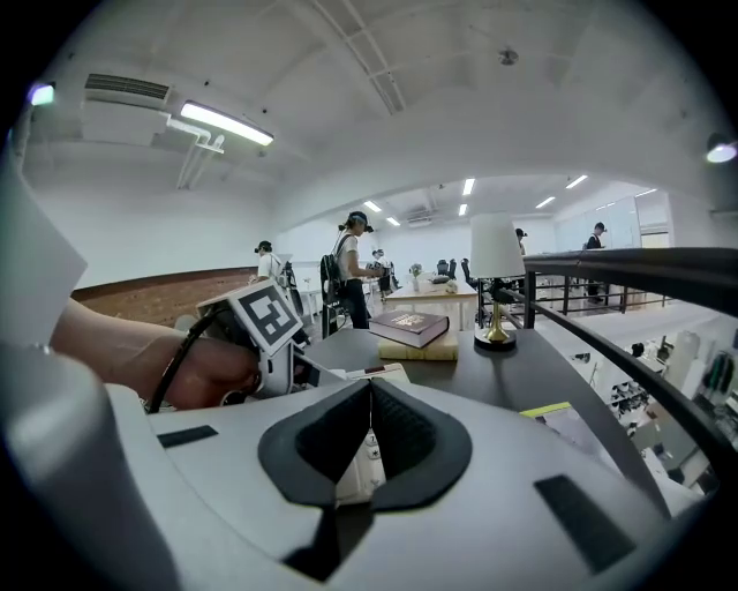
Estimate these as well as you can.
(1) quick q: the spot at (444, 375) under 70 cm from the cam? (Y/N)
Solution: Y
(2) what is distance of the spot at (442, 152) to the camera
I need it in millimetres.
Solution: 1882 mm.
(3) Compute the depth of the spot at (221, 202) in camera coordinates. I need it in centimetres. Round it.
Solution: About 234 cm.
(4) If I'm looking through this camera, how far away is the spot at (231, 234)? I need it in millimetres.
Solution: The spot at (231, 234) sits about 2576 mm away.
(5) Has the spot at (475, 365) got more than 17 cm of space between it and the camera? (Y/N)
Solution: Y
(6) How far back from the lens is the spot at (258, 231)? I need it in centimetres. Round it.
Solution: Approximately 307 cm.
